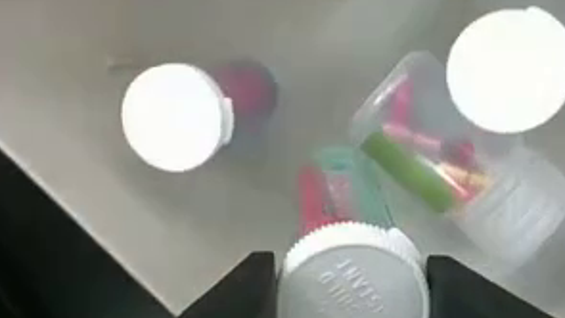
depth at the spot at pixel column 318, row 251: 10.0 cm
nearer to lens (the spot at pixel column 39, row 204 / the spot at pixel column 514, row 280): the spot at pixel column 514, row 280
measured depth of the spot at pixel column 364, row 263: 10.0 cm
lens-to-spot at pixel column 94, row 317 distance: 26.6 cm
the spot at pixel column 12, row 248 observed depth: 27.0 cm
